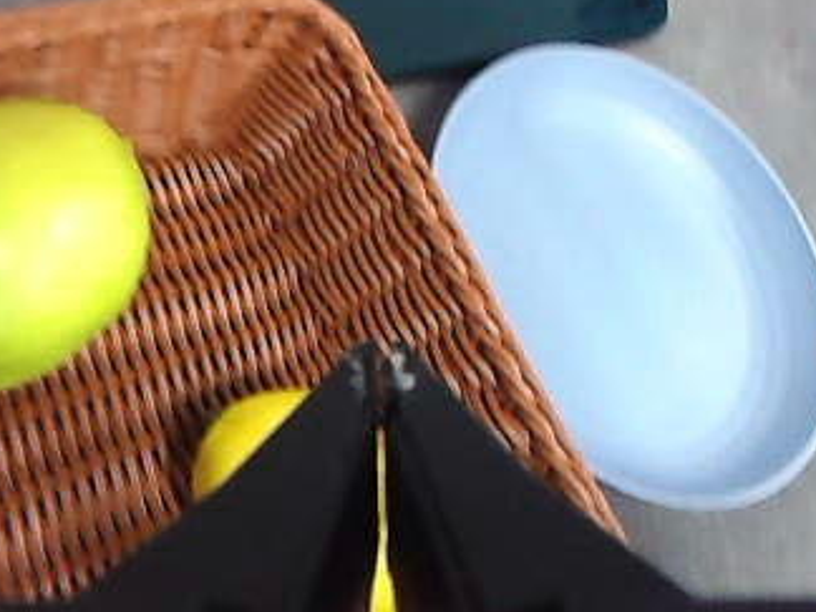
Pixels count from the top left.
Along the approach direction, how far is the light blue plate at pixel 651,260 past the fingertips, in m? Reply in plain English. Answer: The remaining forward travel before the fingers are even with the light blue plate at pixel 651,260 is 0.340 meters.
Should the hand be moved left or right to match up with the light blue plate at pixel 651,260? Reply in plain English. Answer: Relative to the gripper, the light blue plate at pixel 651,260 is on the right.
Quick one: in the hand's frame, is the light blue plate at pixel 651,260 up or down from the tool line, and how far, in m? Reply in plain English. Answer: The gripper's vertical error to the light blue plate at pixel 651,260, expressed in its own frame, is 0.150 meters down.
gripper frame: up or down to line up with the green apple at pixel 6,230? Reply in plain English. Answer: In gripper coordinates, pointing straight at the green apple at pixel 6,230 requires the gripper to move down.
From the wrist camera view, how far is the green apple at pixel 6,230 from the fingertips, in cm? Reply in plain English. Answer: The green apple at pixel 6,230 is located 18.2 centimeters from the end effector's fingertips.
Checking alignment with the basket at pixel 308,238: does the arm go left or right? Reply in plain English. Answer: The basket at pixel 308,238 is positioned to the gripper's left.
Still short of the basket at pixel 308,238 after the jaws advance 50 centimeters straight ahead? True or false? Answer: False
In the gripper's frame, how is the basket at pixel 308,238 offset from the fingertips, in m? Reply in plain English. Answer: The fingertips will meet the basket at pixel 308,238 after a gripper-frame move of 0.026 meters left, 0.099 meters down and 0.253 meters forward.
